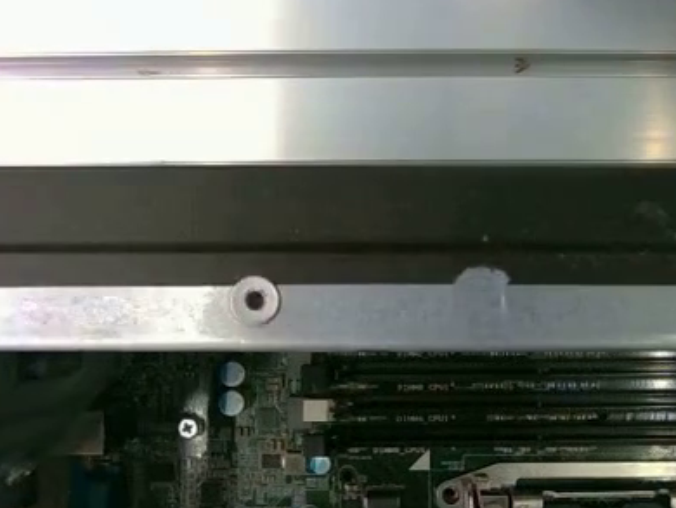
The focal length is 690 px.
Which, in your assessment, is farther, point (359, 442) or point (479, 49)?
point (479, 49)

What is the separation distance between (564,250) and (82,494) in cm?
18.7

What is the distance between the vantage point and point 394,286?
0.069 metres

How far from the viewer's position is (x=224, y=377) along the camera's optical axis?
0.212 metres

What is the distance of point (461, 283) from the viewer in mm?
69

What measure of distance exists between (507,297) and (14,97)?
237 mm

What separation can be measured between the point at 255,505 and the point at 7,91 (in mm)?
170

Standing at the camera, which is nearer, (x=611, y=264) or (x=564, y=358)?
(x=611, y=264)

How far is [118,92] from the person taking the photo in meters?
0.255

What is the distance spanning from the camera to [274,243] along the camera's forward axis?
7.0cm

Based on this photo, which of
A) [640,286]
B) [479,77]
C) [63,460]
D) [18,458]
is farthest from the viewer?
[479,77]

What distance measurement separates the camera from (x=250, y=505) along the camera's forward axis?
0.707 feet

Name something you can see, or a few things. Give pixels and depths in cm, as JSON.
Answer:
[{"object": "metal ribs", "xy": [397, 113], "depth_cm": 25.0}]

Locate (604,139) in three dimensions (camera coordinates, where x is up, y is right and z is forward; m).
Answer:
(0.042, 0.097, 0.245)

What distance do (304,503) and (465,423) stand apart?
5.6cm

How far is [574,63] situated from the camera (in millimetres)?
247

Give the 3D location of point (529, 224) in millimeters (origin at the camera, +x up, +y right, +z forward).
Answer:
(3, 19, 68)

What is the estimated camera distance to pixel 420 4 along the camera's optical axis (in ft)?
0.822
